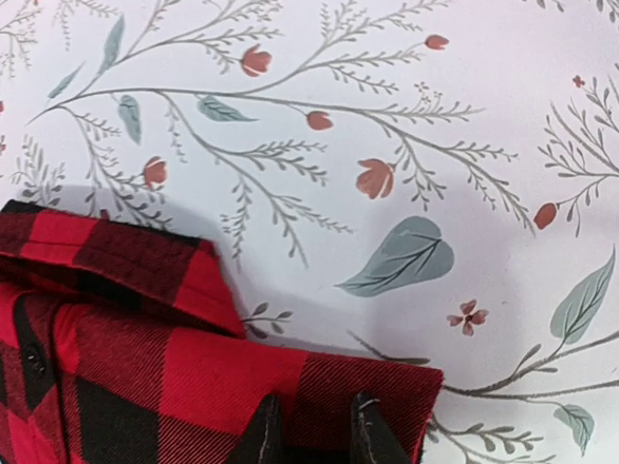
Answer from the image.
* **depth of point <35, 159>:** 14.1 cm
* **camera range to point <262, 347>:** 9.6 cm
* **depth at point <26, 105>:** 14.3 cm
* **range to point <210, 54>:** 11.3 cm
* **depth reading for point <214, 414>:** 9.4 cm
